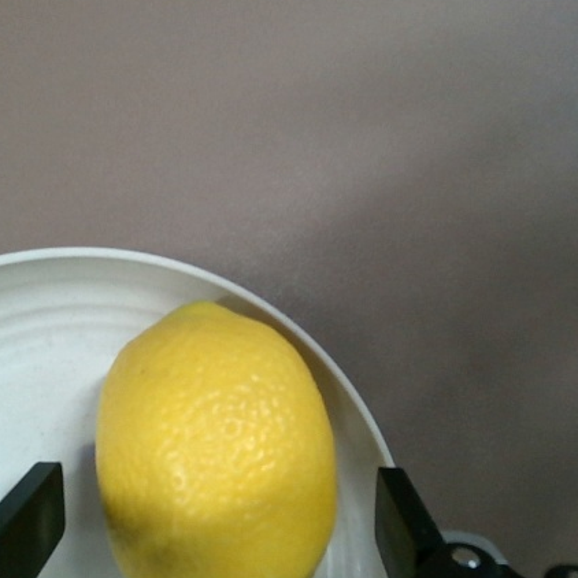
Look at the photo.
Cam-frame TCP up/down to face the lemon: up
